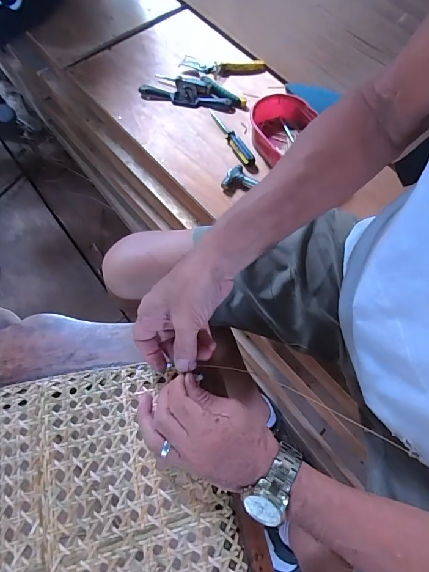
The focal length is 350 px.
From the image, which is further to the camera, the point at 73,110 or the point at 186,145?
the point at 73,110

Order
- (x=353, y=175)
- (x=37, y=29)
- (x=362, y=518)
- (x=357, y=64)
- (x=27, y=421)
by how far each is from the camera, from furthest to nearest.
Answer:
(x=37, y=29) → (x=357, y=64) → (x=27, y=421) → (x=353, y=175) → (x=362, y=518)

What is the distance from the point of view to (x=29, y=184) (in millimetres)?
1017

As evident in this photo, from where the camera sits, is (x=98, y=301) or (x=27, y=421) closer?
(x=27, y=421)

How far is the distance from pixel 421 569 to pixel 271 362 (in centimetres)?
44.3

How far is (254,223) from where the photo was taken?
0.339 meters

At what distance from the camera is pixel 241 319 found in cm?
49.8

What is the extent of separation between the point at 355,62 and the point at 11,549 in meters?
0.857

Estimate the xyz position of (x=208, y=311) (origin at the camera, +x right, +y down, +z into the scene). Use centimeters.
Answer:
(-0.6, 2.5, 34.3)

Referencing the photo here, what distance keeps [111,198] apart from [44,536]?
2.490 ft

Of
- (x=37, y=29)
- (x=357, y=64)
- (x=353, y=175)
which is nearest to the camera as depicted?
(x=353, y=175)

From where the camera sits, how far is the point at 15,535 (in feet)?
1.136

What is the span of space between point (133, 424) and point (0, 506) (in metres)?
0.149

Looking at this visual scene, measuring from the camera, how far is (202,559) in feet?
1.125

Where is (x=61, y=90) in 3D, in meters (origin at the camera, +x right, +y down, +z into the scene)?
(-0.373, -0.478, 0.849)

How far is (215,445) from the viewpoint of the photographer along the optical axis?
314 millimetres

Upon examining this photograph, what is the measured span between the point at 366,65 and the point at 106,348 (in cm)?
65.2

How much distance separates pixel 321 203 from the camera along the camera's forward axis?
356 millimetres

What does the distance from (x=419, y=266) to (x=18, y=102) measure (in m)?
1.339

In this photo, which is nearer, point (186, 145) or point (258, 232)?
point (258, 232)

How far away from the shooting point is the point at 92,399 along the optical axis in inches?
15.87

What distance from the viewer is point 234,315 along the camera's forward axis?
49.5 cm

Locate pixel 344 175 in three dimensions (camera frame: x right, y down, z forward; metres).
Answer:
(0.128, -0.109, 0.342)
